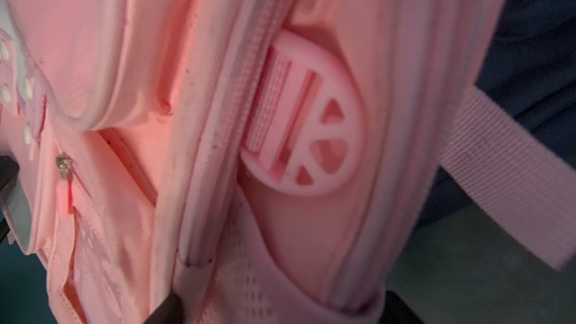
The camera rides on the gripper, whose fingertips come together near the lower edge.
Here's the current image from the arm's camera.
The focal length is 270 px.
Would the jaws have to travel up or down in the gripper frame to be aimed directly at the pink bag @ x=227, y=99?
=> up
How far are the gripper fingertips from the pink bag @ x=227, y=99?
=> 73 mm
